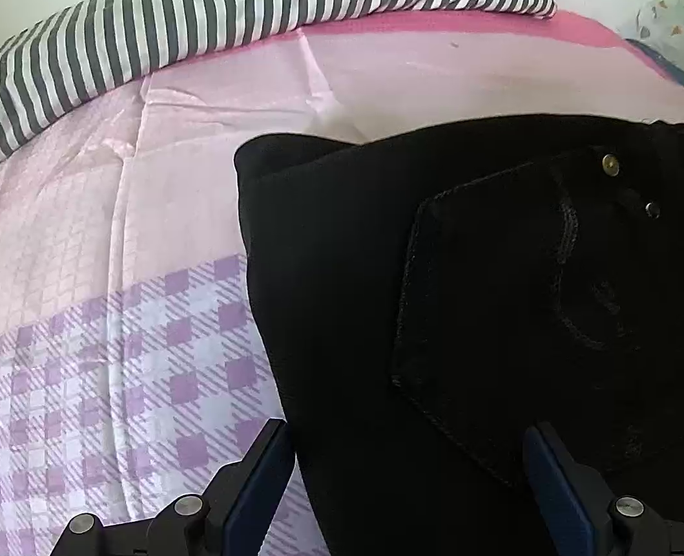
which one is more distant the bed located at x=82, y=284 or the striped blanket located at x=212, y=13
Answer in a sentence.
Between the striped blanket located at x=212, y=13 and the bed located at x=82, y=284, the one that lies farther from the camera is the striped blanket.

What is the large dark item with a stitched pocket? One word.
Jeans

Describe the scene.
A black garment with a stitched pocket and small metal studs lies on a bed covered by a pink and purple checked sheet. A grey and white striped cloth runs along the top left. Two dark gripper fingers reach in from the bottom edge.

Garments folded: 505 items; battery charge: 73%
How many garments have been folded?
505 items

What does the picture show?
A robot gripper is positioned over black jeans lying on a bed with a pink and purple sheet.

